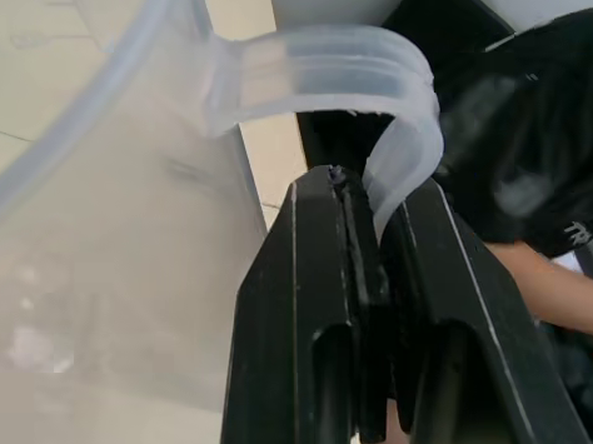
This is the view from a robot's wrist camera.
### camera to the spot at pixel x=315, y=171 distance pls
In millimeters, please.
77 mm

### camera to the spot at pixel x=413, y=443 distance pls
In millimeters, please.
68 mm

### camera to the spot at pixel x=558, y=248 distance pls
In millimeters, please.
688 mm

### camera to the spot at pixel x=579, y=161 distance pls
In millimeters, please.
606 mm

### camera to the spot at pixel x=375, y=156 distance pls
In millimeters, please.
76 mm

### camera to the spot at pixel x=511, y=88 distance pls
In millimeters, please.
614 mm

